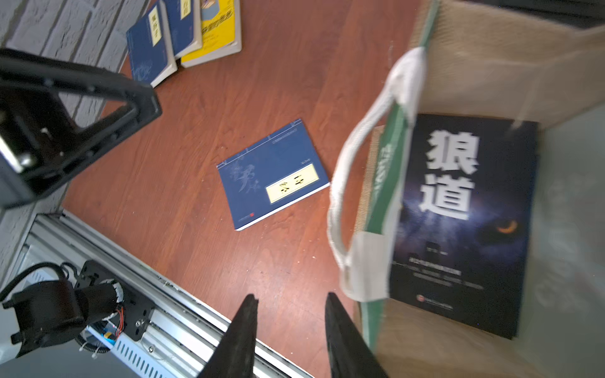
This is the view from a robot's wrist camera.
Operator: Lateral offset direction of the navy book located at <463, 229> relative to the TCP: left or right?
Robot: right
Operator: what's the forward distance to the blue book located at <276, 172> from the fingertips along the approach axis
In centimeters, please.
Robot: 29.9
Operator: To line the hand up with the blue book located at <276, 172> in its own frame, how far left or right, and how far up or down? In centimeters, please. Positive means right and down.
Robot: (-3.9, 6.4)
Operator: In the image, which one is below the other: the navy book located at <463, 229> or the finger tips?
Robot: the finger tips
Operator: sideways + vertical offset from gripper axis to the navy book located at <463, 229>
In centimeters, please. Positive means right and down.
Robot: (18.2, 5.3)
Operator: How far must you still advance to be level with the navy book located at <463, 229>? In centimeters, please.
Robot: 12.7
